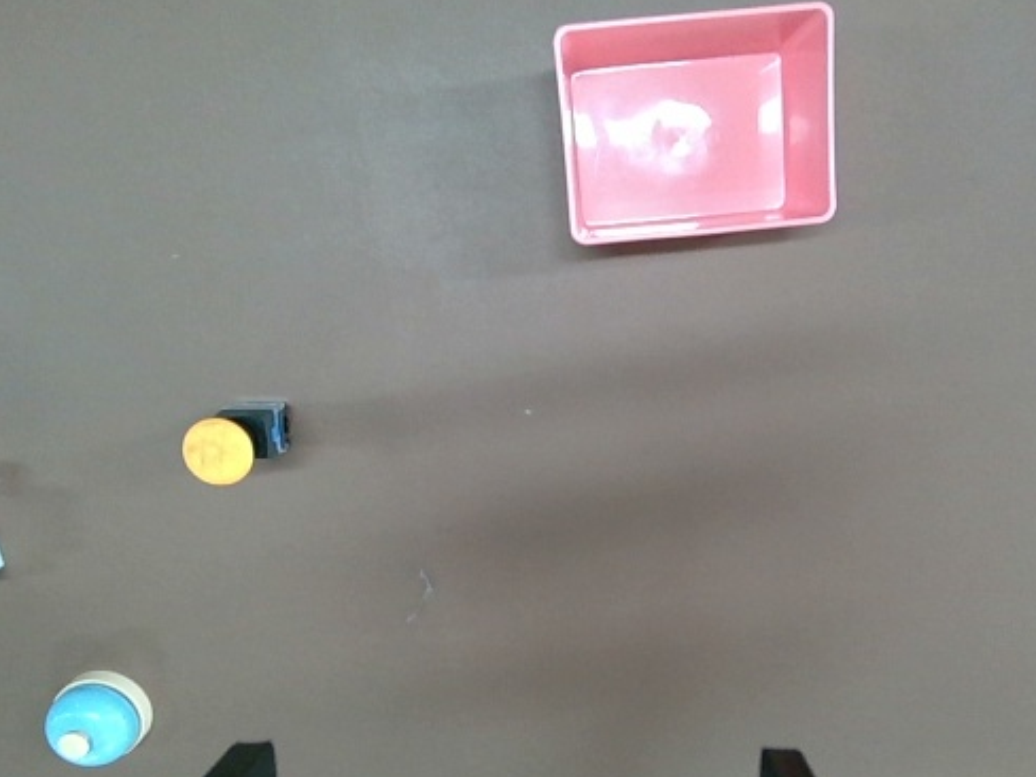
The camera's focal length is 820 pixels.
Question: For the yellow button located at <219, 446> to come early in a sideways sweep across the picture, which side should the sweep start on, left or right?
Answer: Left.

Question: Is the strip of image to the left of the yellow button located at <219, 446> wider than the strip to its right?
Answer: No.

